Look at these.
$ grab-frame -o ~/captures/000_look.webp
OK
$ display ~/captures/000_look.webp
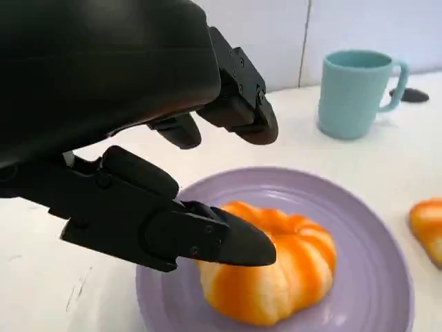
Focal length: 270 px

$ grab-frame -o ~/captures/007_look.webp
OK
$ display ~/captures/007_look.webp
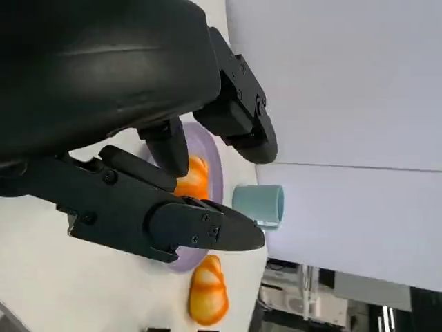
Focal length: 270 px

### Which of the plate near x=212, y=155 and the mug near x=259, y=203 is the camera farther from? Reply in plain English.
Farther: the mug

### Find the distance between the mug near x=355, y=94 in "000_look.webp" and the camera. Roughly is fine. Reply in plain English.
Looks like 31 cm.

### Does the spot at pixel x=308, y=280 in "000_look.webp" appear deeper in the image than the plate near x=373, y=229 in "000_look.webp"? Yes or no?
No.

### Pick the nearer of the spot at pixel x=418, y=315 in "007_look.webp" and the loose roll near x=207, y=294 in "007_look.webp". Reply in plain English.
Looks like the loose roll near x=207, y=294 in "007_look.webp".

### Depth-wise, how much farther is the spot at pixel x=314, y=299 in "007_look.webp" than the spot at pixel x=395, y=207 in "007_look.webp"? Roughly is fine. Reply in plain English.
Roughly 101 cm farther from the camera.

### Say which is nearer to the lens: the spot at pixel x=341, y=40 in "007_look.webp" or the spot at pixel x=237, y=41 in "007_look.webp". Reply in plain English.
The spot at pixel x=341, y=40 in "007_look.webp" is in front.

